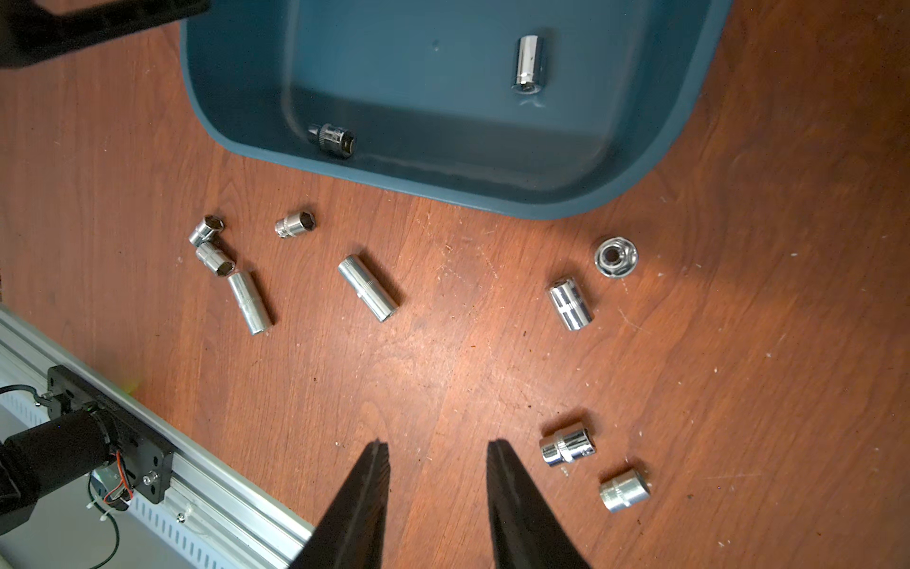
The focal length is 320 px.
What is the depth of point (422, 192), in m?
0.137
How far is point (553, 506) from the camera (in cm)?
21.0
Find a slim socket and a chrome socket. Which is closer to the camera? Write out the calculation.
Slim socket: at (241, 283), depth ~ 25.2 cm
Chrome socket: at (567, 445), depth ~ 18.5 cm
Depths: 18.5 < 25.2
Closer to the camera: chrome socket
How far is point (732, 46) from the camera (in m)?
0.148
